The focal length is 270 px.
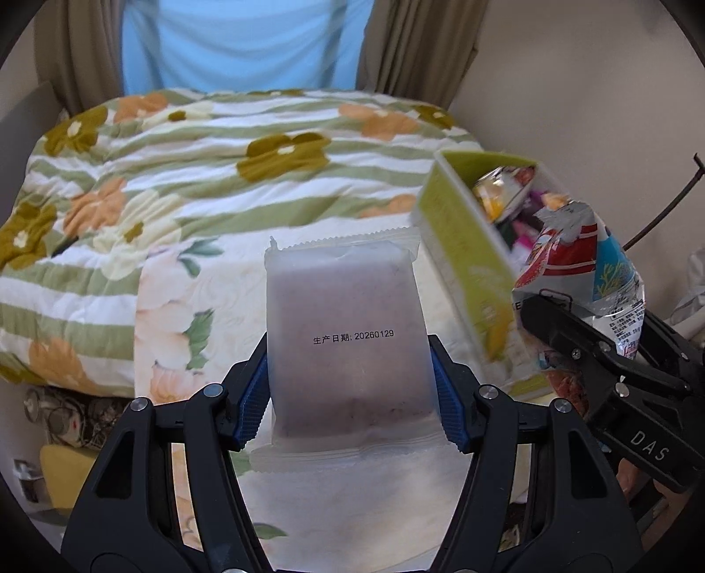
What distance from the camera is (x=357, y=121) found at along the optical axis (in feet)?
2.76

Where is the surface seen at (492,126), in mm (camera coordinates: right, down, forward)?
(669, -687, 1039)

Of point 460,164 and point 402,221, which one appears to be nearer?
point 460,164

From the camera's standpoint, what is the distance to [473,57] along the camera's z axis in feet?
3.21

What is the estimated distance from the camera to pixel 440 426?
0.09m

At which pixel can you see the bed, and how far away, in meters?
[132, 186], 0.570 meters

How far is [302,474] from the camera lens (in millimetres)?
201

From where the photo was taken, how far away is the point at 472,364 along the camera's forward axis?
29.3 centimetres

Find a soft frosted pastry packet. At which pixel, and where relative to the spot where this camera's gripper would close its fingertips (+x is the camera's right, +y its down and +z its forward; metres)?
[347,325], offset (-0.001, -0.014, -0.032)

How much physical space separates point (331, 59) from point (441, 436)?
1.57 meters

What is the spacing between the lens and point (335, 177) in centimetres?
68.4

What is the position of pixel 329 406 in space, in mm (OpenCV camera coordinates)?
(-8, 48, 86)

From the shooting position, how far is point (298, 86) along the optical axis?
3.929 ft

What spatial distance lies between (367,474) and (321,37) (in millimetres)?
1598

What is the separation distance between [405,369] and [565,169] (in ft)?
3.62

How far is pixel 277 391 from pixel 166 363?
0.748 ft

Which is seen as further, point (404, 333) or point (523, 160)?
point (523, 160)

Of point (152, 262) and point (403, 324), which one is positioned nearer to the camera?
point (403, 324)

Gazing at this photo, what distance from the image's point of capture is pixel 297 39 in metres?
0.97
